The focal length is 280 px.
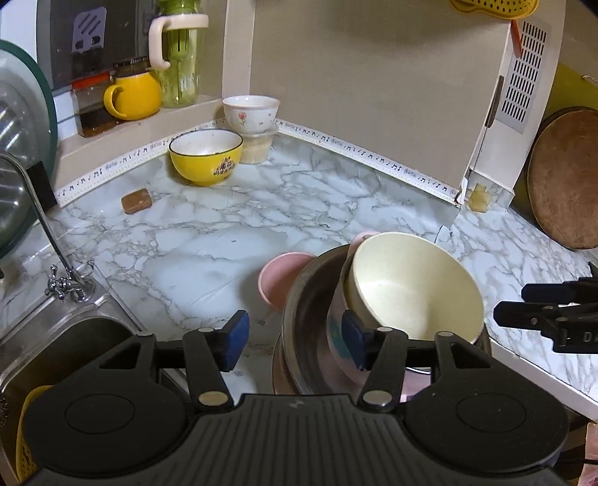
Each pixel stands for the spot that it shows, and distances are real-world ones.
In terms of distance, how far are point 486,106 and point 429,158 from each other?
139 mm

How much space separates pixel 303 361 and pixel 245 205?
29.7cm

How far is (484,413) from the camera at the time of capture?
0.149ft

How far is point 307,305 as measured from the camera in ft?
0.71

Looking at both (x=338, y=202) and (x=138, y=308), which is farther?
(x=338, y=202)

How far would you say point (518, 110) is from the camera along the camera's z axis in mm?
423

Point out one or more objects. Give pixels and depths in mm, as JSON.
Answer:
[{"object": "yellow bowl", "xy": [206, 157], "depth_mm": 399}, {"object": "cream bowl", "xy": [411, 288], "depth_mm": 232}, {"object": "marble-patterned bench", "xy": [209, 239], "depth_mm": 372}, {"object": "pink bowl", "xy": [279, 277], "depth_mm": 265}, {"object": "steel sink", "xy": [64, 337], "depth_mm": 252}, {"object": "steel bowl", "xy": [307, 322], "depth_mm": 213}]

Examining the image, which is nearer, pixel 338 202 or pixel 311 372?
pixel 311 372

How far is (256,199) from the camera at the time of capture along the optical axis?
45.3 cm

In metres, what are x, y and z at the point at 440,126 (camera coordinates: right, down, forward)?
(0.234, -0.196, 0.378)

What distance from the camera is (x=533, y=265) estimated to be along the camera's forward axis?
0.41 metres

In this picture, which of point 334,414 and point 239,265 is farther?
point 239,265

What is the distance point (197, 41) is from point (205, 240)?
1.305ft

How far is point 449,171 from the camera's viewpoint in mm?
410

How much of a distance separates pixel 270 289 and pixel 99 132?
39.0 cm

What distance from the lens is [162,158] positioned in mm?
452

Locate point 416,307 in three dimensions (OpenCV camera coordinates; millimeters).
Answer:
(105, 52, 225)

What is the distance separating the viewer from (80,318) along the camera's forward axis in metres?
0.27
